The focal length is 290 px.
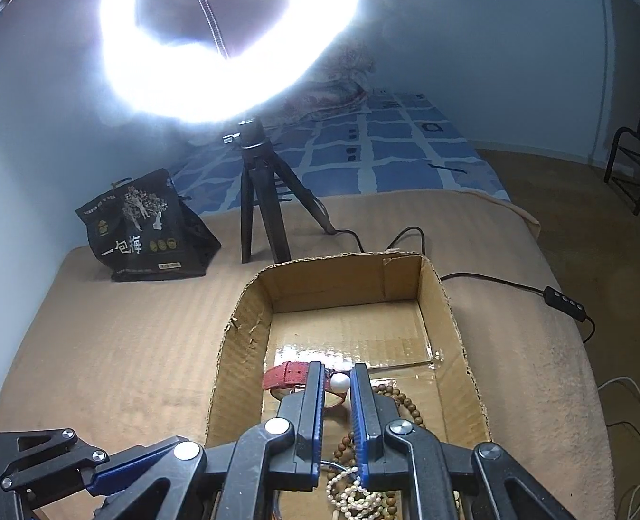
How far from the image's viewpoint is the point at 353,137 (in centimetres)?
75.3

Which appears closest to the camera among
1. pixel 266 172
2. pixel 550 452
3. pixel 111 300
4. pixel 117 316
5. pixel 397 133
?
pixel 550 452

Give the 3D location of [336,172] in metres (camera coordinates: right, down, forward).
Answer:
(0.033, -0.183, 0.590)

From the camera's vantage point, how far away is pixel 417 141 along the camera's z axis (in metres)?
0.677

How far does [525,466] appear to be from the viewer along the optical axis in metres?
0.143

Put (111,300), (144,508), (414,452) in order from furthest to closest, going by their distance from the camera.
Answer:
(111,300) > (414,452) > (144,508)

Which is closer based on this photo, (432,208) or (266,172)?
(266,172)

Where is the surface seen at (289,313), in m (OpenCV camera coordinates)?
(-0.033, 0.056, 0.305)

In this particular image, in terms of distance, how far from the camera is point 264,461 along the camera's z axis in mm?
61

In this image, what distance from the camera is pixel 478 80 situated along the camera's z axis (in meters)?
1.136

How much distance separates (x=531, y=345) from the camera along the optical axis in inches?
8.80

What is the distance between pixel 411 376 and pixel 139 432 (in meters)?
0.284

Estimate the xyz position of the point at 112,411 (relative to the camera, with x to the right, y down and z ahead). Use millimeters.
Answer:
(-252, 169, 248)

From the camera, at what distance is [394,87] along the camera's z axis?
126.8 cm

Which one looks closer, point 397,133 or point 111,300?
point 111,300

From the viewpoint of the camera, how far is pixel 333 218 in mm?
434

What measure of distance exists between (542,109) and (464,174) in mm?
1319

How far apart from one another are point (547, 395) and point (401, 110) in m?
1.012

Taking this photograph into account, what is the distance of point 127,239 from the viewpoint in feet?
1.302

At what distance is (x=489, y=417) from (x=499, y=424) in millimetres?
12

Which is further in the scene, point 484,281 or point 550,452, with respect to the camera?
point 484,281

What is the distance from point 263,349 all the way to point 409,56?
148.8 centimetres

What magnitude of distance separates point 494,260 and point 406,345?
17.3cm
